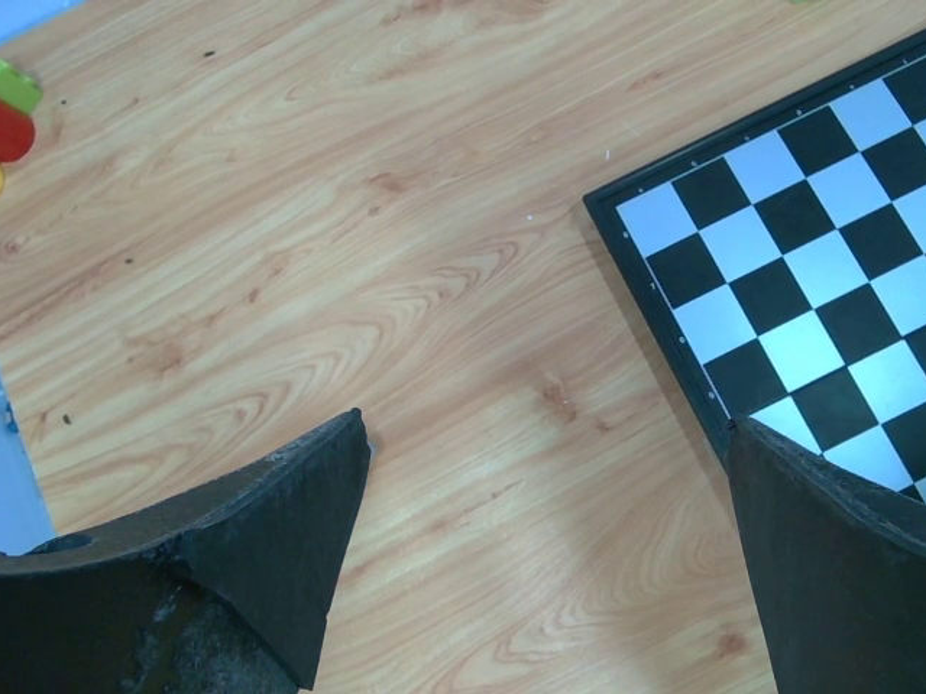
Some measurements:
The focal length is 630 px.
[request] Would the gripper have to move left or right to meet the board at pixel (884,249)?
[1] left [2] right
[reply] 2
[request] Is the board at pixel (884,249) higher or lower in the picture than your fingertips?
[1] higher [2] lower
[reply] 1
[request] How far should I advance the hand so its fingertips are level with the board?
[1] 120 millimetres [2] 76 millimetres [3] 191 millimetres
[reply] 3
